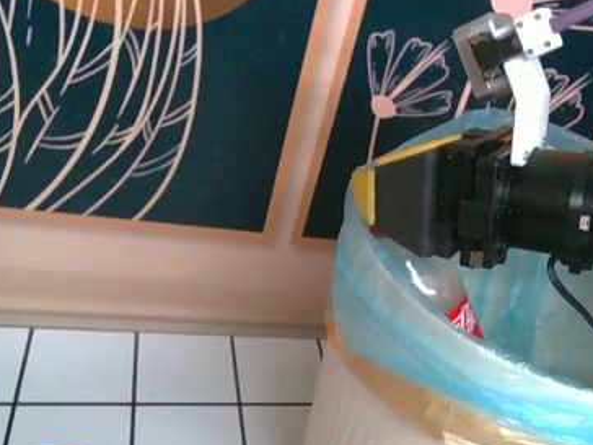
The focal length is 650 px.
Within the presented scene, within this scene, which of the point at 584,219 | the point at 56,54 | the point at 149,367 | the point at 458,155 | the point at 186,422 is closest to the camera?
the point at 584,219

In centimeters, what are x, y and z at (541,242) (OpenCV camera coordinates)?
(12.8, 1.0, 32.5)

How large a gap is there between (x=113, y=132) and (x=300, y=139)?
0.17m

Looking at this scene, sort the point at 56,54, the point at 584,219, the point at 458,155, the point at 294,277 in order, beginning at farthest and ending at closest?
the point at 294,277, the point at 56,54, the point at 458,155, the point at 584,219

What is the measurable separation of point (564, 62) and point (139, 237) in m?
0.48

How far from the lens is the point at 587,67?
653 millimetres

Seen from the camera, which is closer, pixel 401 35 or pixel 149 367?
pixel 401 35

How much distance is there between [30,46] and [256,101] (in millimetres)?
194

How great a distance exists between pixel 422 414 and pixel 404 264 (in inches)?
3.32

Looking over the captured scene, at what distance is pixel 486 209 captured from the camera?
31.2cm

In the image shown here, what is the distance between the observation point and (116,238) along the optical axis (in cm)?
68.5

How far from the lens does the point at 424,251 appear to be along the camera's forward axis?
0.34m

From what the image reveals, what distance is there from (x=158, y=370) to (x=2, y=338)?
0.15m

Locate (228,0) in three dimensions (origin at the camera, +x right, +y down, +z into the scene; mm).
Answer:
(-56, -189, 570)

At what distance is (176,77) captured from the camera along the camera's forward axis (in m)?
0.60

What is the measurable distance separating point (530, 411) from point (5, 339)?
527mm

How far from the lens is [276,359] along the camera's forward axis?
70.9 cm

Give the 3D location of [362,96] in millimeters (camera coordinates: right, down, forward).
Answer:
(66, -123, 637)

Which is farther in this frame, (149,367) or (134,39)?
(149,367)

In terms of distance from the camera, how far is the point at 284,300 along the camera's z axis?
766 millimetres

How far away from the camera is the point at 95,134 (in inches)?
24.41

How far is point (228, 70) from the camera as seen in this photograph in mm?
604

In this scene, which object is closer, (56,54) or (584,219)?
(584,219)
